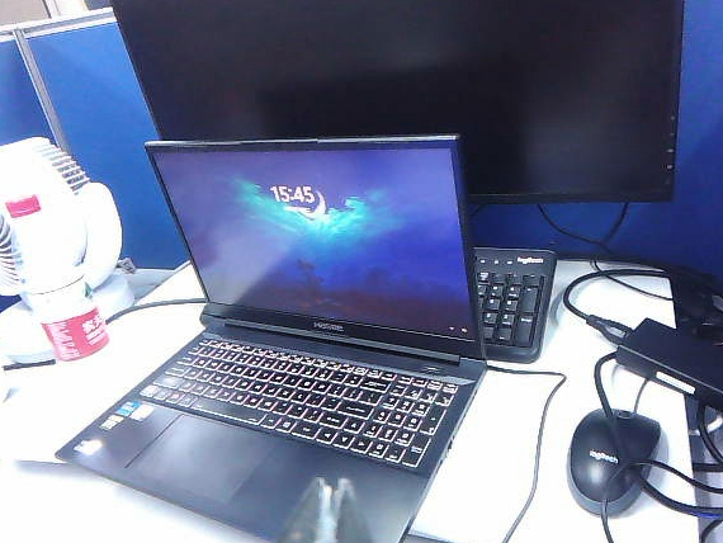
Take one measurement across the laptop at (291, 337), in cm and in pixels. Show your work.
Actual size ≈ 33.2 cm
Opposite edges: (237, 527), (349, 139)
Size in the image = √((349 - 237)² + (527 - 139)²) = 404 px
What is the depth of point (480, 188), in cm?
63.9
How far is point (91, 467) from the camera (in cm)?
53.6
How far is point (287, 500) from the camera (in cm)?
46.7
